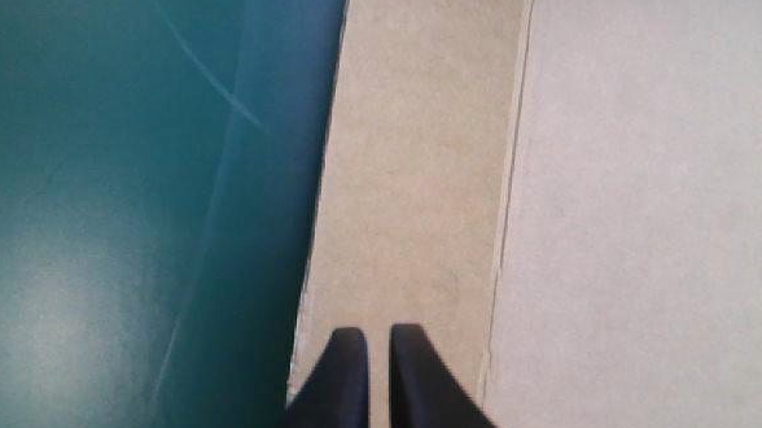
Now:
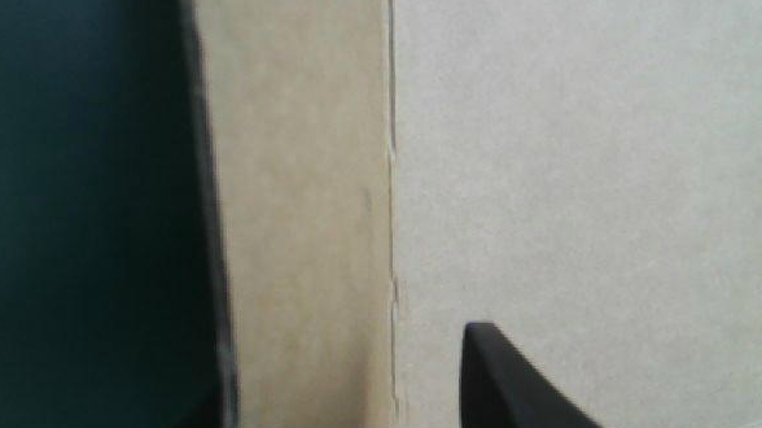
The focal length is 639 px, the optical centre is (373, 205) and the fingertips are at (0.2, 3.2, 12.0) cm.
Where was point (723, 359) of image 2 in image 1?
out of view
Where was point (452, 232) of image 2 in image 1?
[534, 331]
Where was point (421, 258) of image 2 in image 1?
[511, 343]
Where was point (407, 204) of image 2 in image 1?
[505, 304]
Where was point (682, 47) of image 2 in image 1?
[720, 244]
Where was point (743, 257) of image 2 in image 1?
out of view
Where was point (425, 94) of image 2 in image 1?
[526, 239]
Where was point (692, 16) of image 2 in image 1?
[729, 224]
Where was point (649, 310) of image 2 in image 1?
out of view
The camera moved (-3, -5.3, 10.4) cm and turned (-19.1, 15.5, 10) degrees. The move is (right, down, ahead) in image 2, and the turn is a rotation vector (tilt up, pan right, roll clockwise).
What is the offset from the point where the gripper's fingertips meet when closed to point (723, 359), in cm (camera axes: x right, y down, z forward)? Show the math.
Same point in image 1: out of view, so can't triangulate
Estimated depth ≈ 23.0 cm
Right of the camera ≈ 12.4 cm
Down from the camera ≈ 5.5 cm
Offset = (right, down, depth) - fingertips = (12.4, 5.5, 23.0) - (0.2, 3.2, 12.0) = (12.2, 2.3, 11.0) cm
Between the fingers? no
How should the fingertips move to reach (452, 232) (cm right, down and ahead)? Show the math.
Same point in image 1: (534, 331)
Lens distortion: small
With the camera's turn undone = (534, 331) rotated by (19.1, -15.5, -10) degrees = (357, 101)
Disparity in y = 101 - 232 = -131 px
Pixels from centre = 101 - 205 = -104 px
Depth = (focal length · move down - pixels from centre · move ahead) / disparity = (639 · (-5.3) - (-104) · 10.4) / (-131) = (-3386.7 - (-1081.6)) / (-131) = -2305.1 / (-131) = 17.6 cm
Right of the camera = (x - centre x) · depth / focal length = (452 - 373) · 17.6 / 639 = 2.2 cm
Down from the camera = (y - centre y) · depth / focal length = (232 - 205) · 17.6 / 639 = 0.7 cm
Offset = (right, down, depth) - fingertips = (2.2, 0.7, 17.6) - (0.2, 3.2, 12.0) = (2.0, -2.5, 5.6) cm
Between the fingers? no
